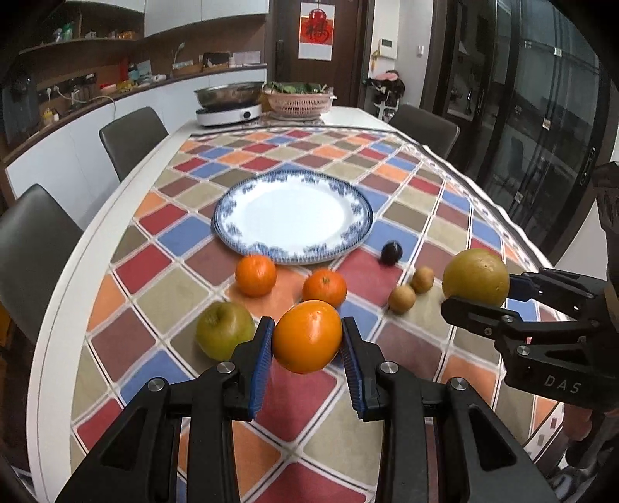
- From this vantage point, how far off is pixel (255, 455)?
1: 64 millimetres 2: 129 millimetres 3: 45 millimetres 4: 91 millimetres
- 2
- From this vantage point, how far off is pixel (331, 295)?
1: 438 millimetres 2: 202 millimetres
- 2
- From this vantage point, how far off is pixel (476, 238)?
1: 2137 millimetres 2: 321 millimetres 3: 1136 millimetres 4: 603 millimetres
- 2
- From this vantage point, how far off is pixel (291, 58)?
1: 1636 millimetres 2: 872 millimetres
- 1
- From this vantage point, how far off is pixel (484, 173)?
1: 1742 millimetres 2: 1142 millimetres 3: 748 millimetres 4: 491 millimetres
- 2
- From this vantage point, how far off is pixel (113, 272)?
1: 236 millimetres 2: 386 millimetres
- 1
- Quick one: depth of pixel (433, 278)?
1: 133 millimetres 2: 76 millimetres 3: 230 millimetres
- 3
